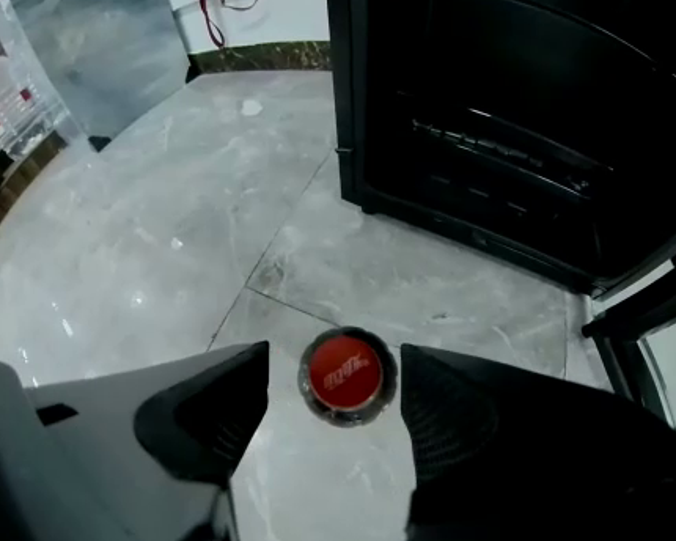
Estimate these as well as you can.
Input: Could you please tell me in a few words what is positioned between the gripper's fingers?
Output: A bottle with a red cap
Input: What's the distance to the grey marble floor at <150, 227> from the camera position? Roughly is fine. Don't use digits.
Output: Three hundred forty-one millimetres
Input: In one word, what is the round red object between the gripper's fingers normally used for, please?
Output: Sealing
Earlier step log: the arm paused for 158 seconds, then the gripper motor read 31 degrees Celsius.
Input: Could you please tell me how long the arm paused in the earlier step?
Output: 158 seconds
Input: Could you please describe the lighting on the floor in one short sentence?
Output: The floor is fairly well lit, with some bright reflections on the left side.
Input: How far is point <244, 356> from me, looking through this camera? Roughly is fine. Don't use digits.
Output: Eighty-three millimetres
